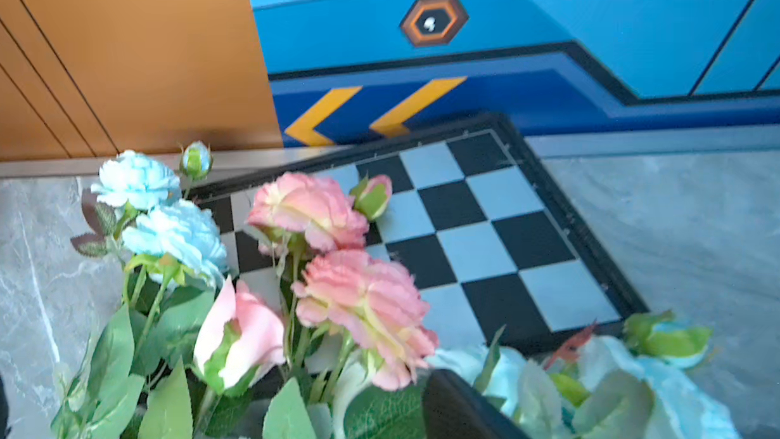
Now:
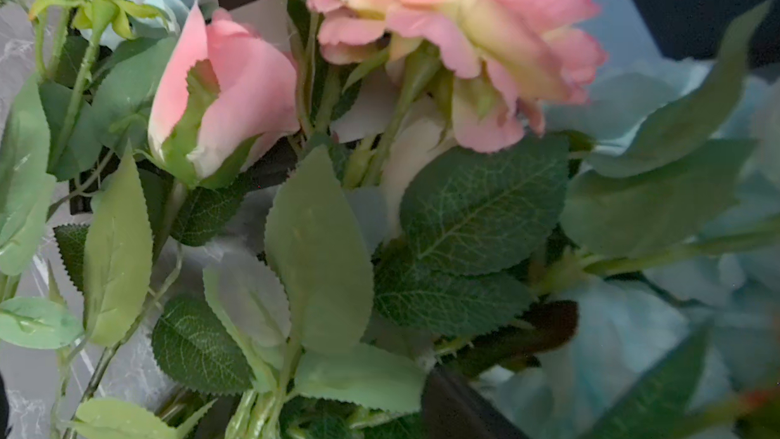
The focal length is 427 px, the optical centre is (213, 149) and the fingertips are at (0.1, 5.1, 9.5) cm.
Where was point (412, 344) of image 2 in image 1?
out of view
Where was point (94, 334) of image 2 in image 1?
out of view
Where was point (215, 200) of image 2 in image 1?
[229, 404]
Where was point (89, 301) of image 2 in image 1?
out of view
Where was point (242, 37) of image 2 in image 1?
[254, 304]
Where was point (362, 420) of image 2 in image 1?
out of view
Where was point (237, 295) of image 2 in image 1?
out of view
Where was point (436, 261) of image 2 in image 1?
out of view
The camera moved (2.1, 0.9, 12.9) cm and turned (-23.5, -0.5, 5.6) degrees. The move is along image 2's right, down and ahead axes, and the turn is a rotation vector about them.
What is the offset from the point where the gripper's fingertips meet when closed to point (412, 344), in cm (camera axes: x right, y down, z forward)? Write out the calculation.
Same point in image 1: out of view, so can't triangulate
Estimated depth ≈ 13.1 cm
Right of the camera ≈ 6.1 cm
Down from the camera ≈ 5.6 cm
From the fingertips = (right, down, depth) - fingertips = (6.1, 5.6, 13.1) - (0.1, 5.1, 9.5) = (6.0, 0.5, 3.6) cm
Between the fingers? no
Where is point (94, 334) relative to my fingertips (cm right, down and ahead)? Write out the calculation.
Same point in image 1: out of view, so can't triangulate
Estimated depth ≈ 15.9 cm
Right of the camera ≈ -4.4 cm
Down from the camera ≈ 6.4 cm
From the fingertips = (right, down, depth) - fingertips = (-4.4, 6.4, 15.9) - (0.1, 5.1, 9.5) = (-4.5, 1.3, 6.4) cm
Between the fingers? no
